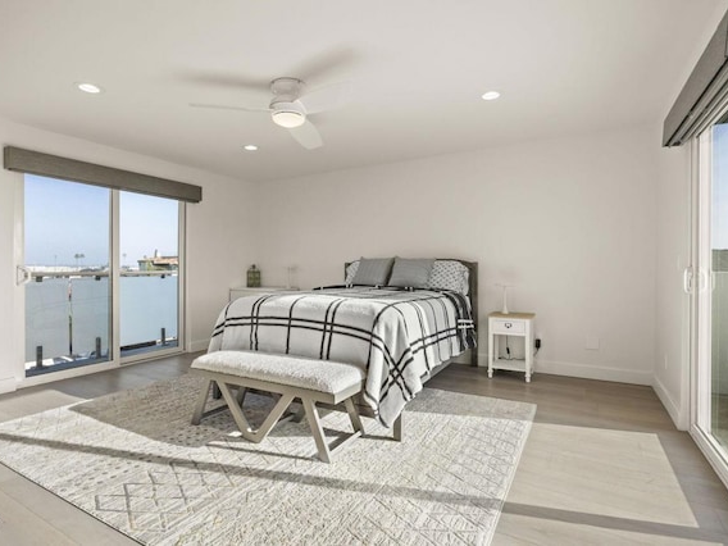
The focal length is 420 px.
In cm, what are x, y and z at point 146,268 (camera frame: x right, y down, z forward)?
(-253, -5, 481)

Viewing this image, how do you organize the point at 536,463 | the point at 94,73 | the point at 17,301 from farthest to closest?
the point at 17,301, the point at 94,73, the point at 536,463

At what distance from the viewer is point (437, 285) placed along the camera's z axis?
14.1 ft

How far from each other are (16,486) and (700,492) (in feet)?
10.5

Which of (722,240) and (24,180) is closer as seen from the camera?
(722,240)

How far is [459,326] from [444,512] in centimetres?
218

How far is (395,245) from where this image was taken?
16.5 feet

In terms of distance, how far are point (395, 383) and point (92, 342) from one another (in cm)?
347

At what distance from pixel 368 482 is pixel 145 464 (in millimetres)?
1176

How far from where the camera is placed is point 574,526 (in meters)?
1.72

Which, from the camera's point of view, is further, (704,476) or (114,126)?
(114,126)

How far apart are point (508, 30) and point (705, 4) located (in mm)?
890

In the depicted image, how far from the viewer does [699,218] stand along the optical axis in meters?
2.56

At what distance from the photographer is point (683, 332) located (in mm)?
2748

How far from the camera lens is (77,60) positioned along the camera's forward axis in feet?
8.24

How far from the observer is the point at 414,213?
4.91m

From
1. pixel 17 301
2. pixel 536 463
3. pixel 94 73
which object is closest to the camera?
pixel 536 463

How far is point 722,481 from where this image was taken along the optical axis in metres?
2.07

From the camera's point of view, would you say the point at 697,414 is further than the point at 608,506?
Yes

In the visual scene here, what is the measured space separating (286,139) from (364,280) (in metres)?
1.69

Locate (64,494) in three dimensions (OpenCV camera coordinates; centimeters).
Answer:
(-137, 101, 188)

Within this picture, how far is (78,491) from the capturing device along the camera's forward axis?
191 centimetres

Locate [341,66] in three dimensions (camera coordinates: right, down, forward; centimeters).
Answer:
(-14, -128, 260)
